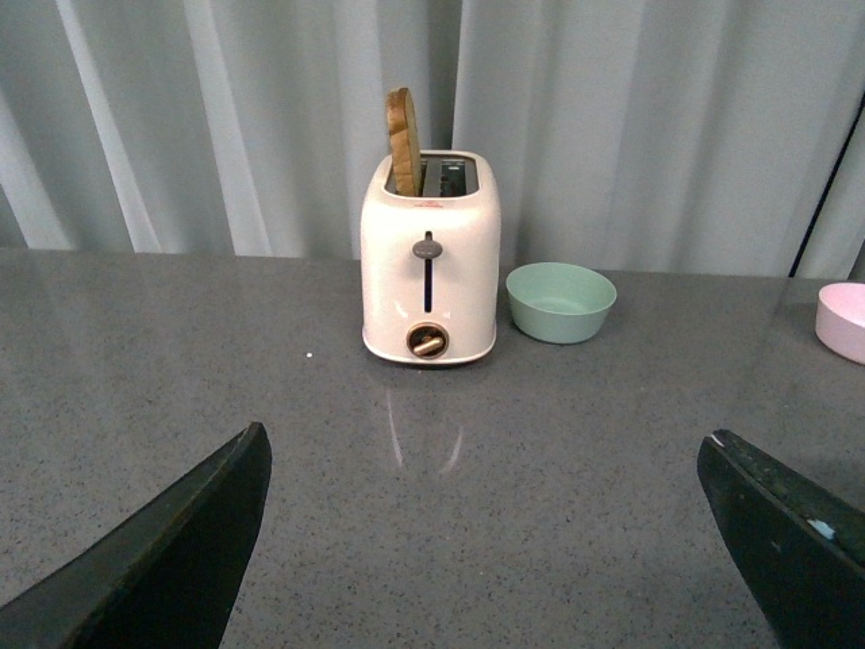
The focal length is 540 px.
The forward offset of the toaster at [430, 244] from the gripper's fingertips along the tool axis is 341 mm.
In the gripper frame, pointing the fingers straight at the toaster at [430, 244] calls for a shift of 10 mm left and 89 mm down.
